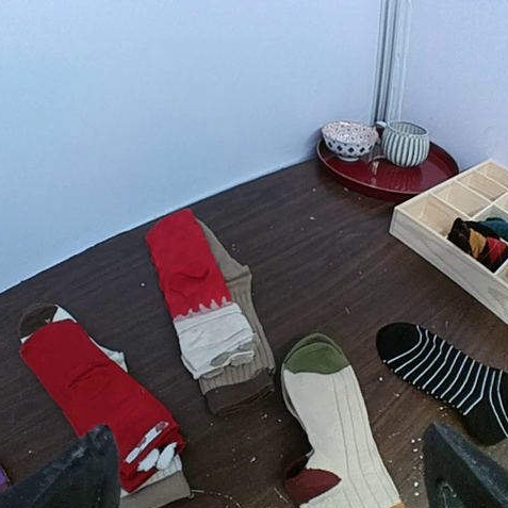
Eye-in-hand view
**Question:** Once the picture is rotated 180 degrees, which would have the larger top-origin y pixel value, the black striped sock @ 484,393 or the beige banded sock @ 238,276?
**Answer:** the beige banded sock

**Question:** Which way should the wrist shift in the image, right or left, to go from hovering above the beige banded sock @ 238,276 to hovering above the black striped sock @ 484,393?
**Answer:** right

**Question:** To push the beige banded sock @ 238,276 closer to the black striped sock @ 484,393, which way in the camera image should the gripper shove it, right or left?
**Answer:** right

